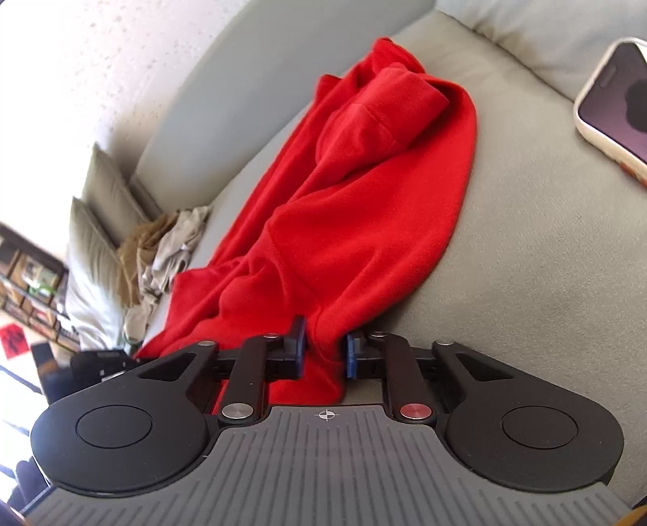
pixel of the red fleece garment: [364, 189]
deeper of the spot at pixel [466, 169] and the spot at pixel [349, 11]: The spot at pixel [349, 11]
